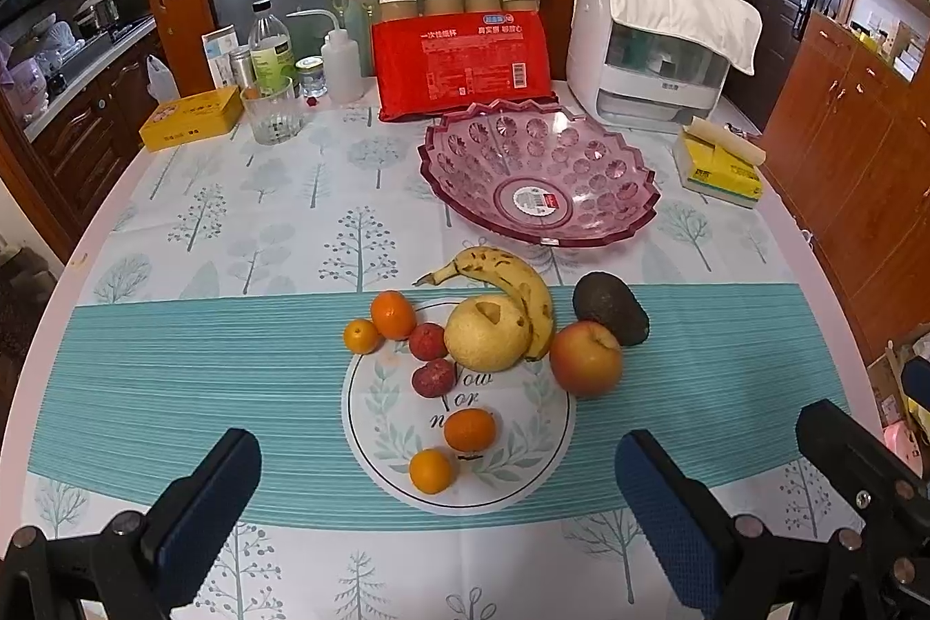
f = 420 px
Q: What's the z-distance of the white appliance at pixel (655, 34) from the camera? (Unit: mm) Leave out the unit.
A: 464
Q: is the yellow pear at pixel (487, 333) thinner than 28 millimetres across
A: Nope.
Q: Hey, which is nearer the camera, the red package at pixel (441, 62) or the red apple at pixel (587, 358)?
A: red apple
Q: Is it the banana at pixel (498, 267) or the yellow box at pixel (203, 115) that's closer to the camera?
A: banana
